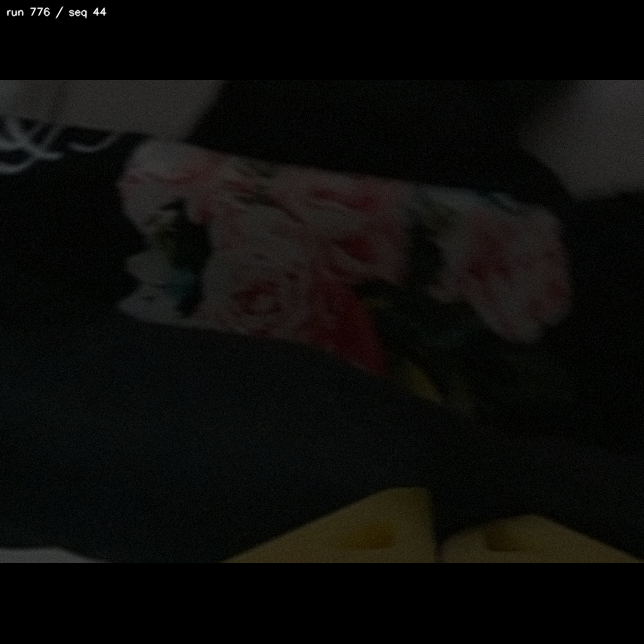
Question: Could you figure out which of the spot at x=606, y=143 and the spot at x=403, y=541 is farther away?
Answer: spot at x=606, y=143

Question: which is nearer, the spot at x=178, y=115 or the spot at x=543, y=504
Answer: spot at x=543, y=504

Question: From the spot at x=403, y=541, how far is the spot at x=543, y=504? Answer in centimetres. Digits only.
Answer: 1.7

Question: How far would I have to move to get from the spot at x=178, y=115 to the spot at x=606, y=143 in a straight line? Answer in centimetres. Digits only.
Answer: 28.5

